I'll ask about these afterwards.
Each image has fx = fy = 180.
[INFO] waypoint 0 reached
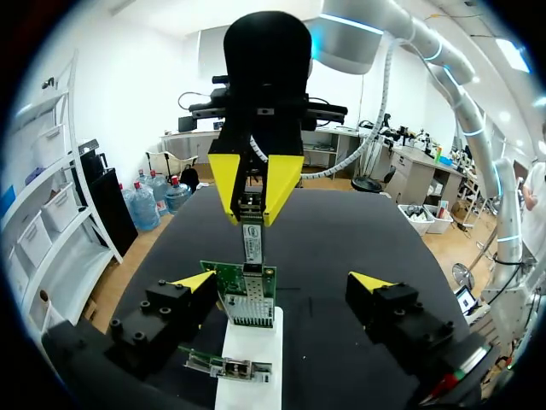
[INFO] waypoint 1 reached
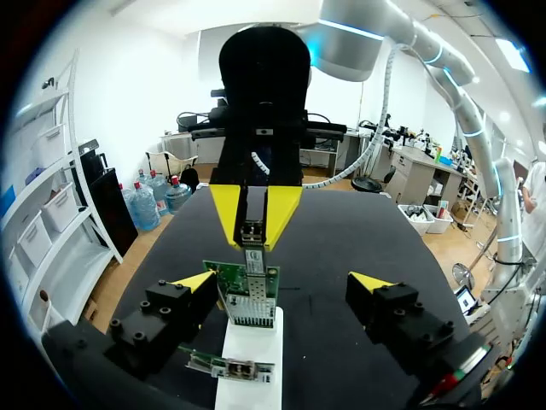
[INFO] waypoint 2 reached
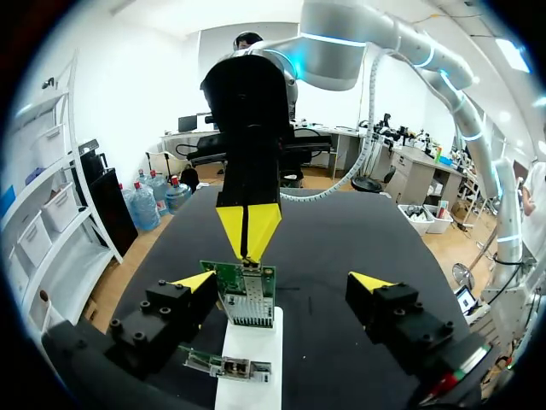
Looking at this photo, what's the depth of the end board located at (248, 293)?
approx. 15.8 cm
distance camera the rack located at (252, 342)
approx. 19.4 cm
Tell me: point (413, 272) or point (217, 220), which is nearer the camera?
point (413, 272)
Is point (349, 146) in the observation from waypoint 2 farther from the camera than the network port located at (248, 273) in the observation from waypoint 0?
yep
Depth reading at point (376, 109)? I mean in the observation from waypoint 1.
approx. 226.8 cm
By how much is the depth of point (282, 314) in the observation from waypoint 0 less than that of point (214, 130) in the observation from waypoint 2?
184.4 cm
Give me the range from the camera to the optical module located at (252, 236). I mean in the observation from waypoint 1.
approx. 10.8 cm
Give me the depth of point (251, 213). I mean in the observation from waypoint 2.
approx. 13.0 cm
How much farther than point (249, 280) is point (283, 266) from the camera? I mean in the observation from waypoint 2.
approx. 17.9 cm
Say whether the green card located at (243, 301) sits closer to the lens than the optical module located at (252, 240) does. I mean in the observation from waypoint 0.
nope
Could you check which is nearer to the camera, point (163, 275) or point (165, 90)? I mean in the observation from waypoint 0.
point (163, 275)
